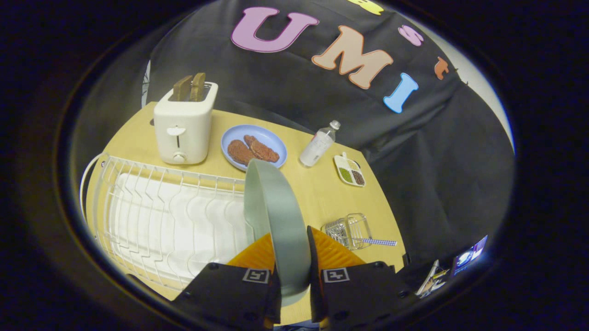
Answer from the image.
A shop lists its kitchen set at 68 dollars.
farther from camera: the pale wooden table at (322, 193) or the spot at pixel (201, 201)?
the pale wooden table at (322, 193)
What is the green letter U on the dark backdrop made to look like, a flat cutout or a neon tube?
The letter U is purple rather than green, and it looks like a flat cutout.
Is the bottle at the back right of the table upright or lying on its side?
The bottle is standing upright.
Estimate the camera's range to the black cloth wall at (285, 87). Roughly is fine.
about 580 millimeters
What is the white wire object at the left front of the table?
It is a dish rack.
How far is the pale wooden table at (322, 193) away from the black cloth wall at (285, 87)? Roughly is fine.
about 544 millimeters
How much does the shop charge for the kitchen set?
68 dollars
